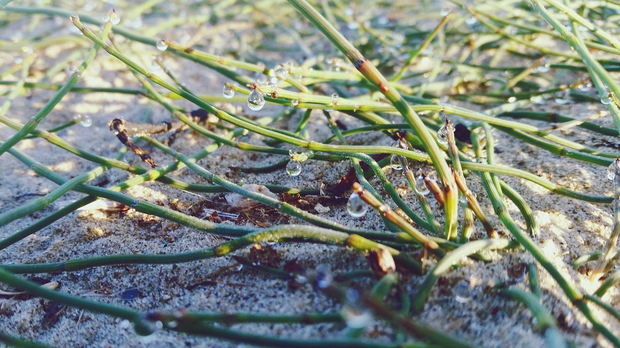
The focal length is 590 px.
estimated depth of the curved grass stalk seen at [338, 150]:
103 millimetres
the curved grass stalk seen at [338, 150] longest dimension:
100 millimetres
